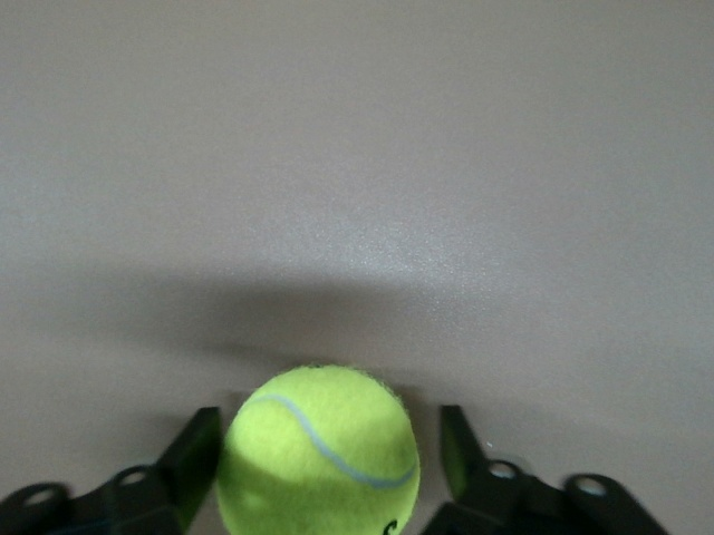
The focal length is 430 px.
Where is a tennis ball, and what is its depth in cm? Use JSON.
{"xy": [320, 456], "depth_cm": 12.3}
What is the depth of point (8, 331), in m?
0.17
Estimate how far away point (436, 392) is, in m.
0.18
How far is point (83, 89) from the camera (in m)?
0.18
